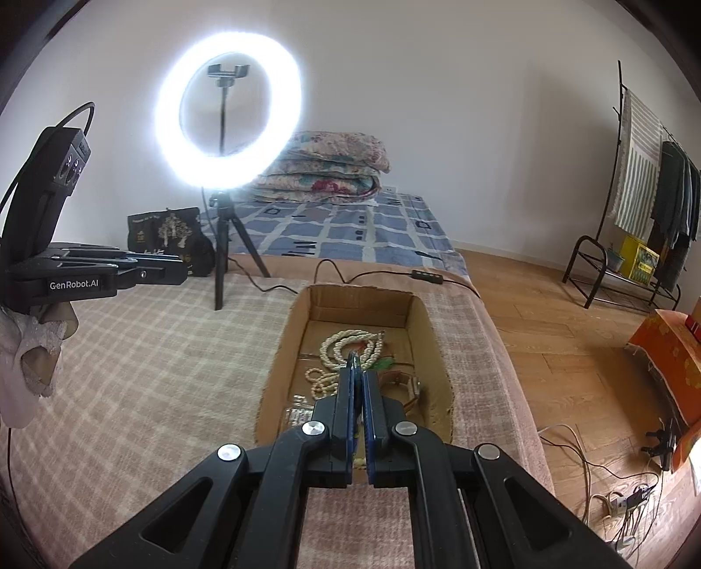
**From this vantage point, how far off is pixel column 332, row 363, in cm? A rough figure will do. Format: JSON**
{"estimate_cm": 34}

**How much more distant from the viewpoint is pixel column 515, row 337 than pixel column 286, row 107, in cm? A rough figure will do. Format: JSON**
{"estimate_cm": 65}

**Depth of pixel column 471, row 416 from the viewer, in cm? A rough figure will do. Format: JSON**
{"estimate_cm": 28}

**what's the gap in depth from pixel column 139, row 265 to pixel column 444, row 306
Give it in cm. A rough figure will do. Format: JSON**
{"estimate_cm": 34}

**What is the true 3D distance from pixel column 139, row 265 to pixel column 444, row 306, in cm? A rough figure will do. Format: JSON**
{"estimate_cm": 46}

**Along the viewing direction, how far away is pixel column 185, row 408, in cm? A rough figure will do. Format: JSON**
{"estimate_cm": 26}

